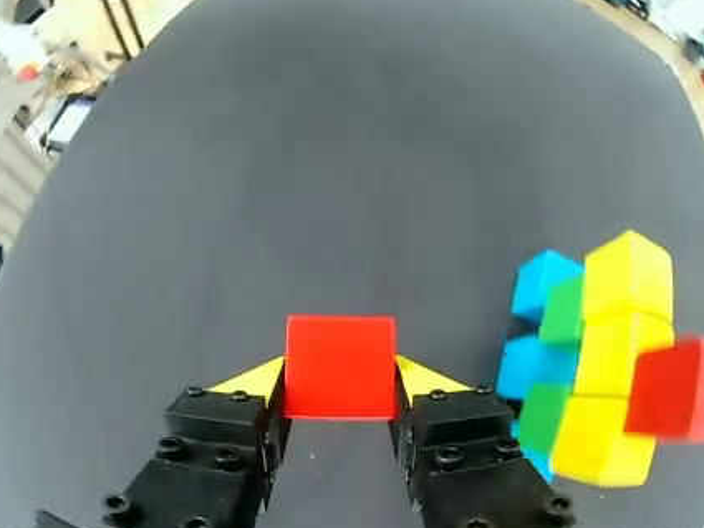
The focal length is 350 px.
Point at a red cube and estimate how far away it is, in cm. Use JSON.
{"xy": [338, 355], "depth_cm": 9.7}
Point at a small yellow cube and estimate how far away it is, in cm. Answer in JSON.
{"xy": [612, 345], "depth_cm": 9.4}
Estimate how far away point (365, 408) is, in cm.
9.1
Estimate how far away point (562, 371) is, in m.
0.129
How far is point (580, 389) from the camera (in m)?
0.100
